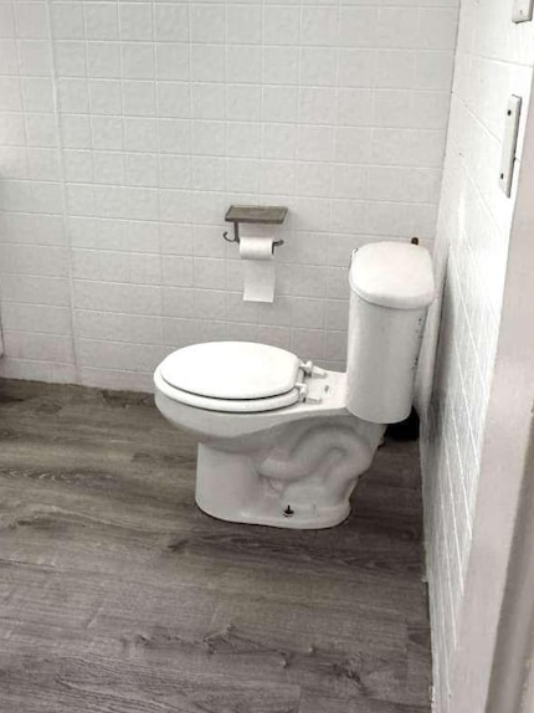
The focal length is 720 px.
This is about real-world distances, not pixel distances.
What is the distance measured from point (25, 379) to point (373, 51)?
5.85ft

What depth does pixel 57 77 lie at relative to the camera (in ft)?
7.74

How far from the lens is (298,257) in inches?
97.3

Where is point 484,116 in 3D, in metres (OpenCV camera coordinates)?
(0.44, -0.48, 1.40)

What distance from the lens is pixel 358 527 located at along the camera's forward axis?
210 cm

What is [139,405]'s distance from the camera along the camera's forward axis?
2.73 meters

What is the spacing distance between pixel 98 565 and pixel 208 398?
531mm

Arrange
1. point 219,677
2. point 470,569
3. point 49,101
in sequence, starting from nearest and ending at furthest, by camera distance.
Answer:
point 470,569, point 219,677, point 49,101

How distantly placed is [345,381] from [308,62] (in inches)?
40.4

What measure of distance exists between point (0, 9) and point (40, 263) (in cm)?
87

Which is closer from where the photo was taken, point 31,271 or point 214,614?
point 214,614

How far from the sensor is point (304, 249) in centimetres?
246

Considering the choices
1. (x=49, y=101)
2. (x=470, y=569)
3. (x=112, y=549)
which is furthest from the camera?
(x=49, y=101)

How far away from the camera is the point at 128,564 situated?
77.2 inches

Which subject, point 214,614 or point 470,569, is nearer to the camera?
point 470,569

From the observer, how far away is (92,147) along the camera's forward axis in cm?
244

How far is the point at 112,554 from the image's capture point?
1.99 m

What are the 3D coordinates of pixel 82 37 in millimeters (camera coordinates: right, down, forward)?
(-601, -1037, 2288)

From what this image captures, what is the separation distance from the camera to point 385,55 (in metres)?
2.16

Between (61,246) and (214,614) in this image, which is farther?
(61,246)

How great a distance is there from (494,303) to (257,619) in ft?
3.42

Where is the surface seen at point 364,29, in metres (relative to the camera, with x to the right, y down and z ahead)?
(0.30, -1.01, 2.14)

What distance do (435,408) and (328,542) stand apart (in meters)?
0.48
